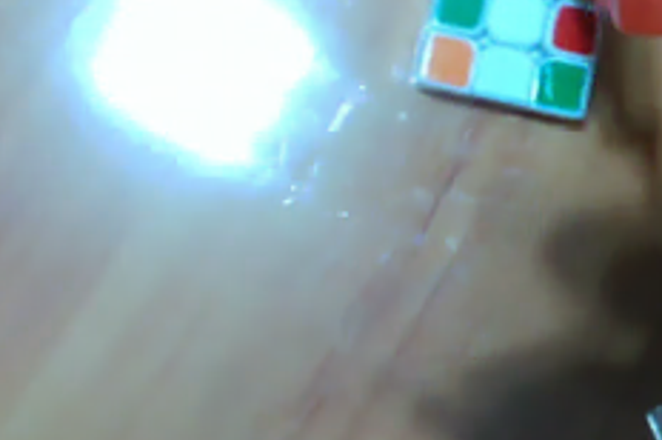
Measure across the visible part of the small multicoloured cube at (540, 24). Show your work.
True size ≈ 5.4 cm
Edges: (434, 1), (599, 37)
Size in pixels = √((599 − 434)² + (37 − 1)²) = 169 px
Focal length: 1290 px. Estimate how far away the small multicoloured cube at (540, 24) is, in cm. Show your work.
Distance = focal length × true size ÷ size in pixels = 1290 × 5.4 ÷ 169 = 41.2 cm
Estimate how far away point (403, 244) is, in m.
0.464
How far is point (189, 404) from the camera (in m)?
0.456
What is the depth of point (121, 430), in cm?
45.3
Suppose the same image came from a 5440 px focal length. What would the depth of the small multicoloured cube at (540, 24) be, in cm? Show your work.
Distance = focal length × true size ÷ size in pixels = 5440 × 5.4 ÷ 169 = 173.8 cm
